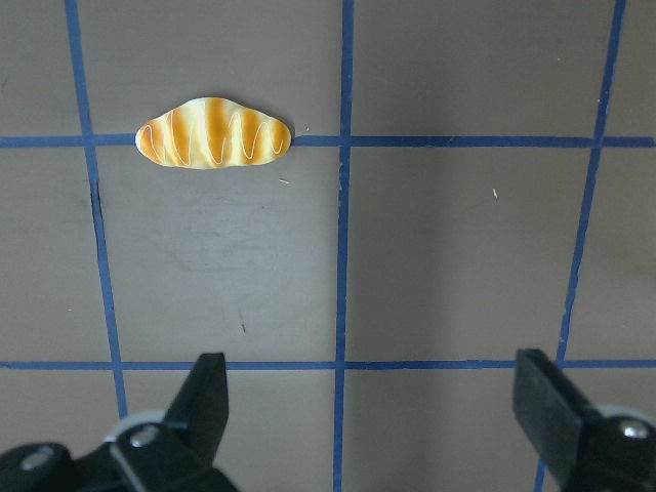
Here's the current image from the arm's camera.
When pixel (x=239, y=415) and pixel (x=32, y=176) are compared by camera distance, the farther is pixel (x=239, y=415).
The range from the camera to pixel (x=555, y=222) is 480 mm.
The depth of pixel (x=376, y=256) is 488 mm.
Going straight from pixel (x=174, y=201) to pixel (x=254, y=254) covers 93 mm.
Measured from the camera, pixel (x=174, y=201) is 468 mm away.
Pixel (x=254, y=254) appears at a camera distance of 485 mm.
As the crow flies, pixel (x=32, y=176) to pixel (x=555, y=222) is 513 mm.
